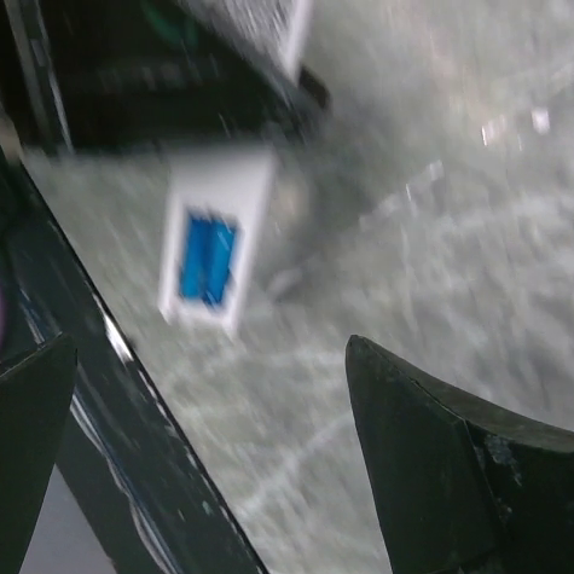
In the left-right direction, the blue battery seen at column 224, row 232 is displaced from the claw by four millimetres right.
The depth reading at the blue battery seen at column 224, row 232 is one hundred eighty-six millimetres.
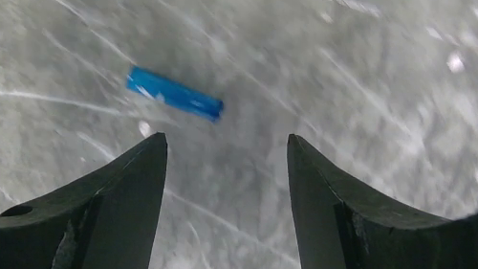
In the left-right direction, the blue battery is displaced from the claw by thirty-one millimetres left.
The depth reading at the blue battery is one hundred sixty-five millimetres.
